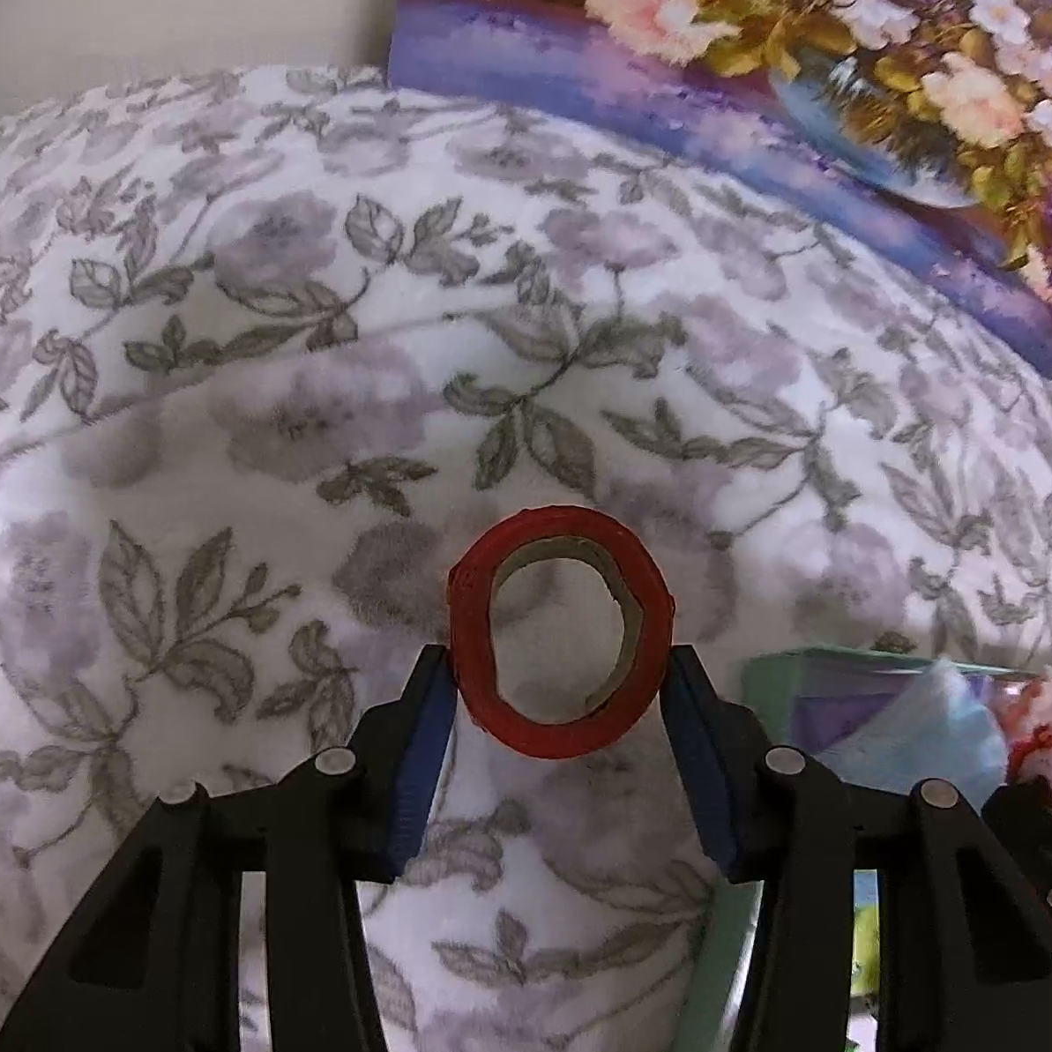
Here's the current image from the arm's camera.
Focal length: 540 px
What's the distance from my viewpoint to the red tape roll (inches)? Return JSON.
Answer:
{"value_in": 5.0}
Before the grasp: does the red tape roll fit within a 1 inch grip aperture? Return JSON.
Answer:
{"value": false}
